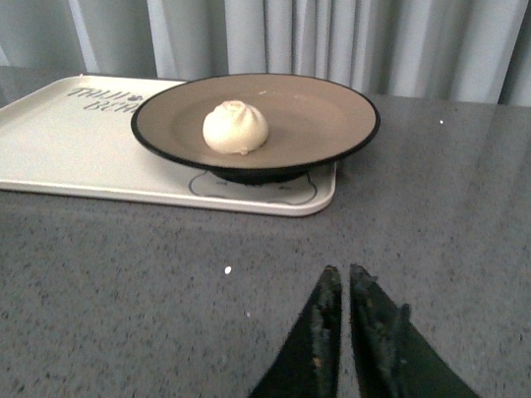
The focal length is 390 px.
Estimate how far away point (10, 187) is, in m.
0.329
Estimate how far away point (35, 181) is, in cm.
34.5
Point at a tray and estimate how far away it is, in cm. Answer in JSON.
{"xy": [64, 142], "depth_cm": 41.8}
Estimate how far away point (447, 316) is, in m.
0.237
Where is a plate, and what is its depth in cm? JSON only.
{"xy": [320, 120], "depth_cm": 42.3}
